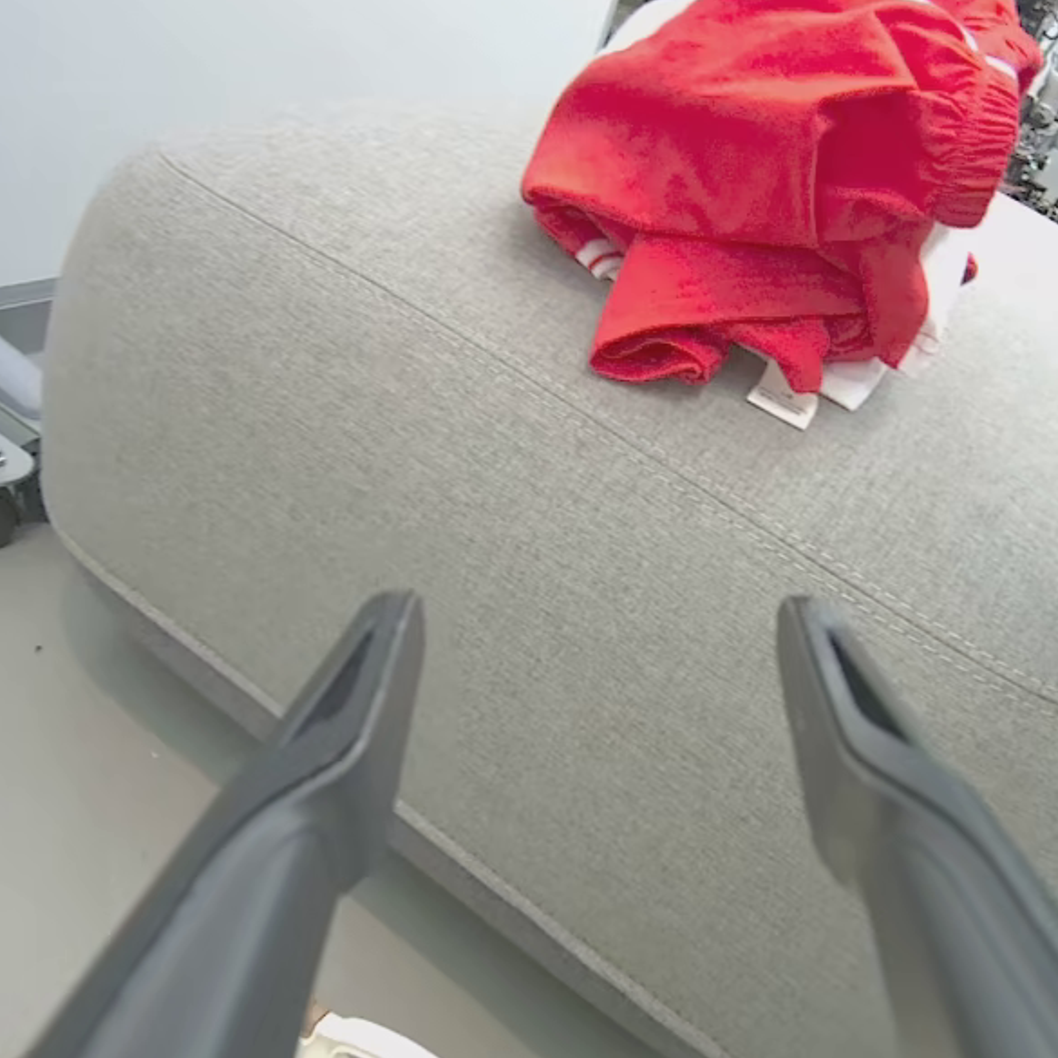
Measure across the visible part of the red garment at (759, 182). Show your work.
True size ≈ 17.2 cm
Edges: (525, 178), (995, 188)
Size in the image = √((995 − 525)² + (188 − 178)²) = 470 px
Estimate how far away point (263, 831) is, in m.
0.073
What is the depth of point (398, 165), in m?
0.406
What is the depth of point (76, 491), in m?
0.455
